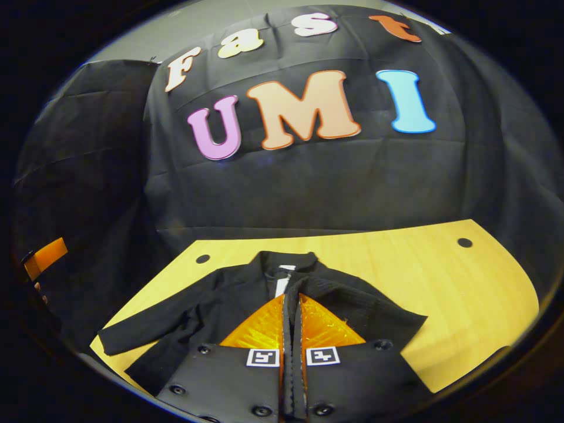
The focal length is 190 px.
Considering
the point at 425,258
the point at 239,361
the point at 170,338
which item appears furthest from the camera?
the point at 425,258

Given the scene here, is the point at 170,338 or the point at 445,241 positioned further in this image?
the point at 445,241

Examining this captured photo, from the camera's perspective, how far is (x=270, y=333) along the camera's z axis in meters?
0.087

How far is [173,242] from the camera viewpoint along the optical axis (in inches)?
41.45

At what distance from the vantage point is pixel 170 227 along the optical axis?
3.302 ft

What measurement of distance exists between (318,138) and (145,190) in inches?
39.92

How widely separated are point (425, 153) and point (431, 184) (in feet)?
0.419

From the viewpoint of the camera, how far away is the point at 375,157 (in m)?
0.590

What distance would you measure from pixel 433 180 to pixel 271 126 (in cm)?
63.5

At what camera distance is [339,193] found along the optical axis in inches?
26.81

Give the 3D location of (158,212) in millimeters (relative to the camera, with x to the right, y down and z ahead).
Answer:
(-754, -15, 1009)

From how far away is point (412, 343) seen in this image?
0.594ft

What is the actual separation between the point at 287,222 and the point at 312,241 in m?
0.228

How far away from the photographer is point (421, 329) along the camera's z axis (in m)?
0.200

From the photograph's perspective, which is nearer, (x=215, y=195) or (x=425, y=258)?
(x=425, y=258)

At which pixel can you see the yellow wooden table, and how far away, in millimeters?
[443,294], 250 millimeters

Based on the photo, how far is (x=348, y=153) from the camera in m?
0.619

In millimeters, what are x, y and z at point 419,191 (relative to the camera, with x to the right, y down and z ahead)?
(486, -94, 560)
